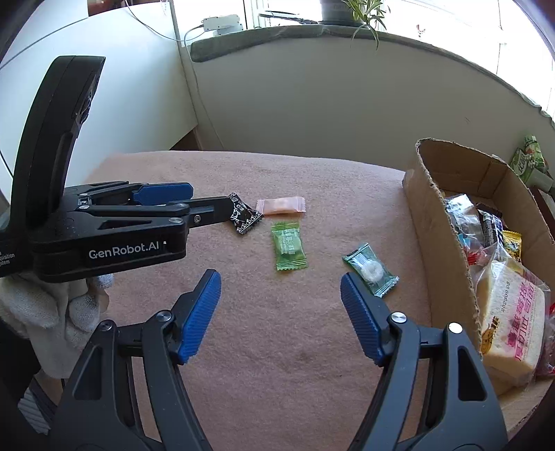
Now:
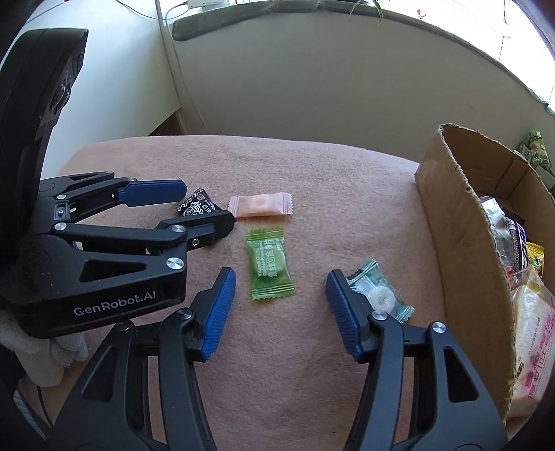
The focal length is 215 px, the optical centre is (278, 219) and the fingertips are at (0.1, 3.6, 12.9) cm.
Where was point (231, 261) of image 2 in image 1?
[259, 245]
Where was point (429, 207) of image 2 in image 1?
[411, 205]
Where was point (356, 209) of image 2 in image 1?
[353, 208]
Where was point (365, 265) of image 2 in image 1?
[359, 246]
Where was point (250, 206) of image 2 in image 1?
[273, 206]
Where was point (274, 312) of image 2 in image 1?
[293, 279]
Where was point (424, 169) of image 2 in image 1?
[407, 176]
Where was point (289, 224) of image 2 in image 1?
[302, 219]
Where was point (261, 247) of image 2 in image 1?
[283, 234]
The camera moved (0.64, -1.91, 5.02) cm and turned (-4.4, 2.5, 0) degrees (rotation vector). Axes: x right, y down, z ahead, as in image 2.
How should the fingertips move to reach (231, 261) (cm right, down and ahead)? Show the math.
In image 1: (259, 245)
Lens distortion: small
With the camera's turn undone = (259, 245) rotated by (4.4, -2.5, 0) degrees = (250, 228)
Parallax in y = 228 - 261 = -33 px
Pixels from centre = 228 - 219 = 9 px
Depth = (focal length × move down - pixels from centre × move ahead) / parallax = (215 × (-1.91) - 9 × 5.02) / (-33) = (-410.65 - 45.18) / (-33) = -455.83 / (-33) = 13.8 cm
Right of the camera = (x - centre x) × depth / focal length = (231 - 278) × 13.8 / 215 = -3.0 cm
Down from the camera = (y - centre y) × depth / focal length = (261 - 219) × 13.8 / 215 = 2.7 cm
From the fingertips = (right, down, depth) - fingertips = (-3.0, 2.7, 13.8) - (0.1, 3.6, 12.9) = (-3.1, -0.9, 0.9) cm
Is that point where the fingertips would close? maybe
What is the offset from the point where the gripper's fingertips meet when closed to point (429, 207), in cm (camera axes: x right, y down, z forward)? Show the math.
In image 1: (411, 205)
Lens distortion: too large to triangulate
Estimated depth ≈ 13.6 cm
Right of the camera ≈ 11.7 cm
Down from the camera ≈ -0.9 cm
From the fingertips = (right, down, depth) - fingertips = (11.7, -0.9, 13.6) - (0.1, 3.6, 12.9) = (11.6, -4.5, 0.7) cm
Is that point where the fingertips would close? no
